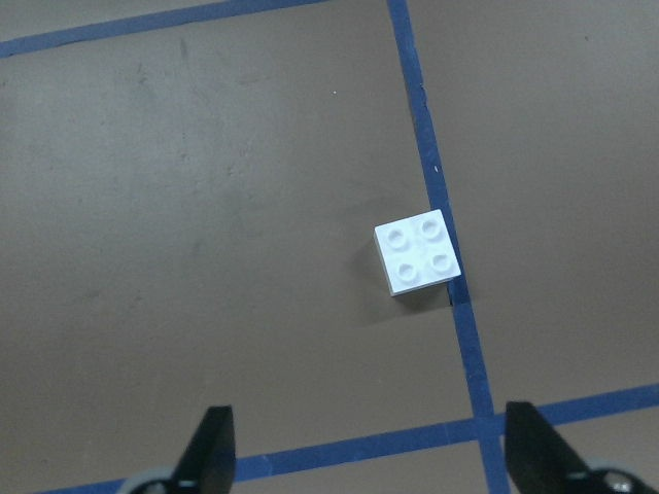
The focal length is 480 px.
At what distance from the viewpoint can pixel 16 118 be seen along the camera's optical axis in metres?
0.257

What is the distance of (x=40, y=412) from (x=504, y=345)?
22.4 centimetres

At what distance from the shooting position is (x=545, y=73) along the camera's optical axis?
0.829 feet

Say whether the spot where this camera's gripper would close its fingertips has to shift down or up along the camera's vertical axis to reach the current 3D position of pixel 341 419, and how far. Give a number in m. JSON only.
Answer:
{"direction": "down", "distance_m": 0.023}

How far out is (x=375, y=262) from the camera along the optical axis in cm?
23.7

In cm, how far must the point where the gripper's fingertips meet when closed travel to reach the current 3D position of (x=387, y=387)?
6.8

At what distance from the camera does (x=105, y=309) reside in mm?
237

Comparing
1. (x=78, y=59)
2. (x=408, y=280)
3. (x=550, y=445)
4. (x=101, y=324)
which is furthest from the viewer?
(x=78, y=59)

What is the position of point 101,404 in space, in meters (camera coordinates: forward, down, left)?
(0.228, 0.076, 0.110)

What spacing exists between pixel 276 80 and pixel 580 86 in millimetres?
160

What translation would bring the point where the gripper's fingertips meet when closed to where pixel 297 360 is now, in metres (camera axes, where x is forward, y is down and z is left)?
(0.069, -0.003, 0.028)

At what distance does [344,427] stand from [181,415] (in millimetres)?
77

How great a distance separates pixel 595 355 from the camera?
0.740 ft

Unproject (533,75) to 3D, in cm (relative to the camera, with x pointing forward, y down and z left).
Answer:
(25.3, -9.1, -10.7)

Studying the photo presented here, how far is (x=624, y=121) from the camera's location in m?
0.246

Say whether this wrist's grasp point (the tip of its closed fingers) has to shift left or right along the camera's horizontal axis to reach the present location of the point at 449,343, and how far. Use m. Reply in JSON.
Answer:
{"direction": "right", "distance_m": 0.044}

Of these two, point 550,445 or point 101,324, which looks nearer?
point 550,445

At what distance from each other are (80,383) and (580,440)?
236 millimetres

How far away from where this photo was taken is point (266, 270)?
23.8 centimetres

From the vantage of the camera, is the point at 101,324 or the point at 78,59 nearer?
the point at 101,324

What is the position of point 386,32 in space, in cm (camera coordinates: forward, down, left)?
(26.0, -11.7, -3.0)

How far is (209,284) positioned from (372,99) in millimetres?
128

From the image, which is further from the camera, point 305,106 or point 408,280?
point 305,106

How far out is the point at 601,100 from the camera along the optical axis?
0.817 ft

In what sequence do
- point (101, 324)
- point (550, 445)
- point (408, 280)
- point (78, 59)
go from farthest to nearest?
point (78, 59) > point (101, 324) > point (408, 280) > point (550, 445)

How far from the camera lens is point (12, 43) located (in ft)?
0.869

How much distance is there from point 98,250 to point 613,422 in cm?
26.1
